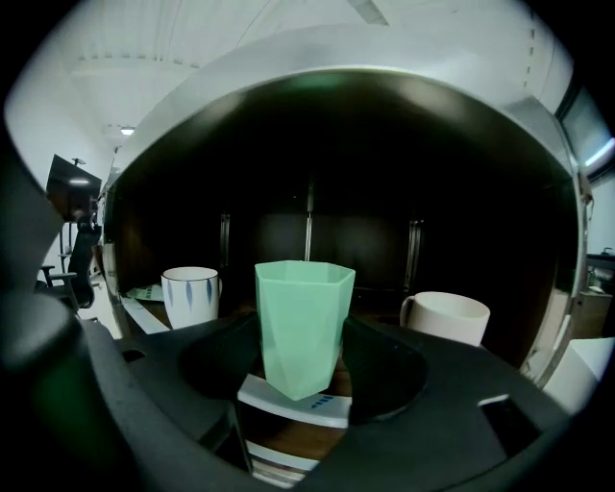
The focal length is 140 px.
The striped mug located at x=189, y=294 is how far from the camera? A rough figure will do.
13 centimetres.
what is distance of the green cup located at x=302, y=316 to the camera
A rough figure will do.
7 centimetres.
Of the two, pixel x=267, y=308 and pixel x=297, y=265, which one is farther back?
Pixel x=297, y=265.
Compute the depth of pixel x=228, y=236 in camera coordinates. A rough figure will do.
58 centimetres.
Give the 3D distance separating the green cup located at x=302, y=316 and pixel x=267, y=308. A rough figure will do.
2 centimetres.
What is the Euclidean distance between the striped mug located at x=189, y=294 and pixel x=228, y=236? A rough figure will do.
49 centimetres.
Tell me how far into the scene pixel x=385, y=245 sits, measured from the camera. A rough figure will do.
44 centimetres.
Distance from camera to pixel x=317, y=242: does it exceed 40 centimetres?
Yes.
